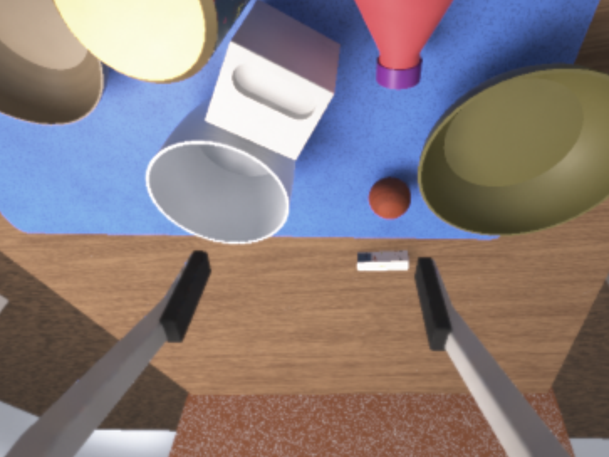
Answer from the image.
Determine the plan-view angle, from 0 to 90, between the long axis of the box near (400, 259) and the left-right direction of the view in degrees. 11°
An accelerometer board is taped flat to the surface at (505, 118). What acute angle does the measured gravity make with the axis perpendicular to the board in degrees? 0°
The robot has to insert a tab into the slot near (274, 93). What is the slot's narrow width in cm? 2.2cm
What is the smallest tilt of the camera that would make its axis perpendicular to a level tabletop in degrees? 50°
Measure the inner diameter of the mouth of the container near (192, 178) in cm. 10.2cm
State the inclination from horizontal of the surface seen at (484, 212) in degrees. 59°
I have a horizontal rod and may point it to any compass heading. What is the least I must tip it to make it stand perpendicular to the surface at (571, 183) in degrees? 36°
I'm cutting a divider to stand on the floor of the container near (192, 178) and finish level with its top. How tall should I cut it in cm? 7.7cm
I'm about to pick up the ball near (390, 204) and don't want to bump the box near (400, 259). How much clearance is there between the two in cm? 8.7cm
